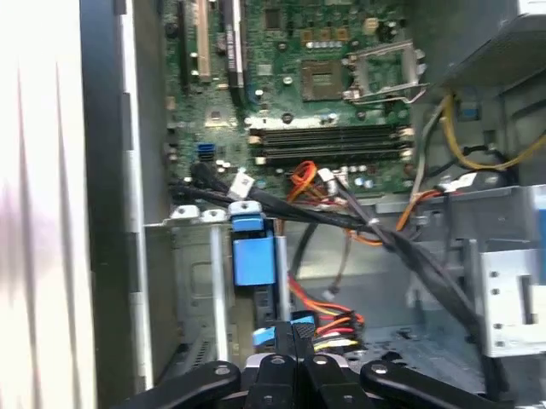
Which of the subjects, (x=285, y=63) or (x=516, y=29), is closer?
(x=516, y=29)

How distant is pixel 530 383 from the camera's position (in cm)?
20.4

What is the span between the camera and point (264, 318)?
0.196 meters

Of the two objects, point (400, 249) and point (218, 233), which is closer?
point (218, 233)

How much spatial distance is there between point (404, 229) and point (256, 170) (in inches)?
6.10

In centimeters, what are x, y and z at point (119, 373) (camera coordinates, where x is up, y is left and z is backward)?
(-8.4, 7.7, -17.1)

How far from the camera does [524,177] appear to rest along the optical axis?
0.327 m

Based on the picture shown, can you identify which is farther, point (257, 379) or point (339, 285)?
point (339, 285)

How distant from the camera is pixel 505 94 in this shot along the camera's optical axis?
35.3cm

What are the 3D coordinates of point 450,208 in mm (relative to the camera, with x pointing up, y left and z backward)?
(0, -143, -269)

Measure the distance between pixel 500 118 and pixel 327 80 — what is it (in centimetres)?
19.2

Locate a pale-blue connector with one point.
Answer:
[265,336]

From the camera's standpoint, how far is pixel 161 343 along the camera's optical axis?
10.41 inches

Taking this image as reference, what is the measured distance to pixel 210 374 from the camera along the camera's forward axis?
0.344ft

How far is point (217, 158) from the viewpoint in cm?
33.2

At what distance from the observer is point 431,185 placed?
0.351 m

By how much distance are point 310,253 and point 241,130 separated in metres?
0.143

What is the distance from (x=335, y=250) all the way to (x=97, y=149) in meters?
0.249
